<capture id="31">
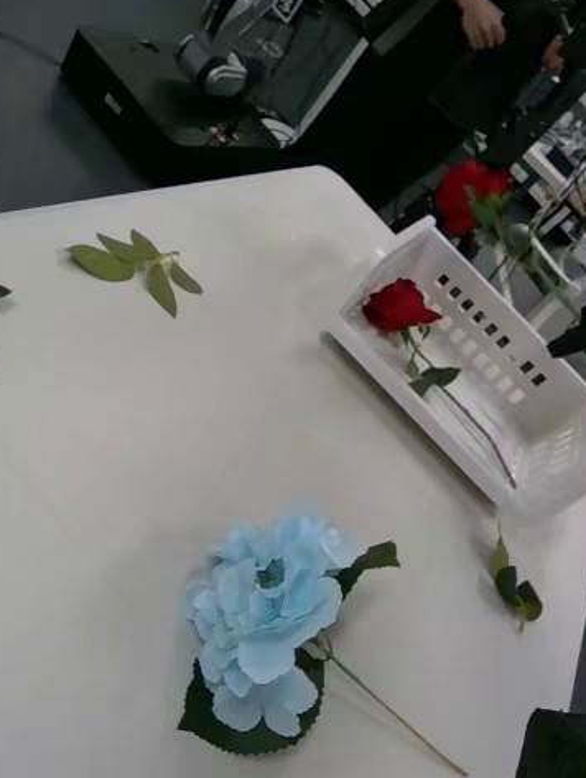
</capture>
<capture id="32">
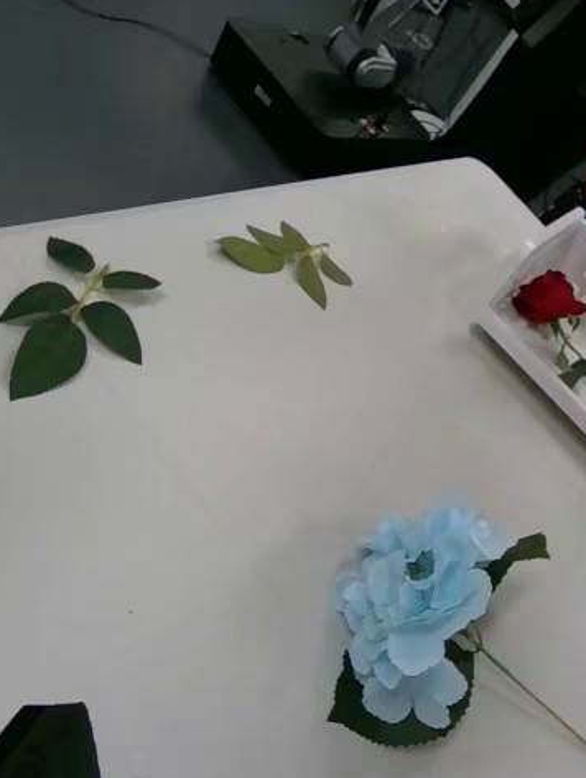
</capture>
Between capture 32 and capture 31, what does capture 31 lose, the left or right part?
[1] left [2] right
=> [1] left
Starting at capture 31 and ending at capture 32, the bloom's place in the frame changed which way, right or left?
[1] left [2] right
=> [2] right
